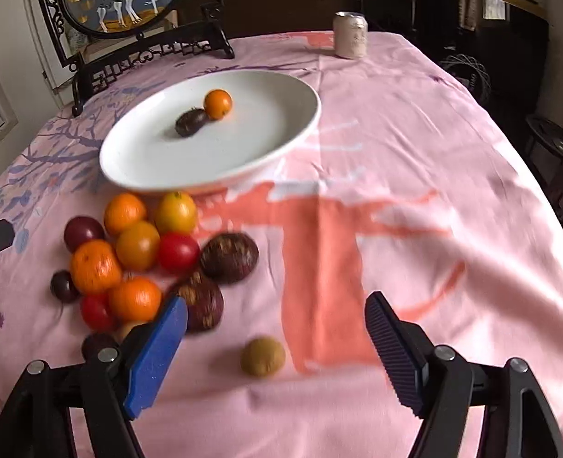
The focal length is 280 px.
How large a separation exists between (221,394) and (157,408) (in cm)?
4.3

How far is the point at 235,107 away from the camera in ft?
1.114

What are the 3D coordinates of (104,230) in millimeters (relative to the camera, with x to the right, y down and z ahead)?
(-171, 2, 236)

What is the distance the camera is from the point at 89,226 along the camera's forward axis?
203mm

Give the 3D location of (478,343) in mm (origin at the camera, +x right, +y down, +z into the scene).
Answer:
(126, 74, 138)

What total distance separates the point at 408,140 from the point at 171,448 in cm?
33.3

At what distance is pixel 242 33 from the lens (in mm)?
1059

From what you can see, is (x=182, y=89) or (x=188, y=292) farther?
(x=182, y=89)

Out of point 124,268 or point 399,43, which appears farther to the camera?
point 399,43

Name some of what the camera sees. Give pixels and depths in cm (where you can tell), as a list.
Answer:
- drink can [350, 34]: 41.9 cm
- small brown fruit [263, 356]: 14.4 cm
- white oval plate [263, 148]
- dark passion fruit [190, 121]: 29.6 cm

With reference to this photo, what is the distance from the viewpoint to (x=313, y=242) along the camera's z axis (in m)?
0.205

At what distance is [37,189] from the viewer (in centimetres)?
30.9

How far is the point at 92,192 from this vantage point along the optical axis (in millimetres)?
278

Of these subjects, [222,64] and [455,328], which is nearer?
[455,328]

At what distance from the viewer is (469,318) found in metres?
0.151

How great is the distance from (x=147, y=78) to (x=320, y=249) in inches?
22.37

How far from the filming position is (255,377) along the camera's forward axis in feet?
0.491

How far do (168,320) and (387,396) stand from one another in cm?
12.0
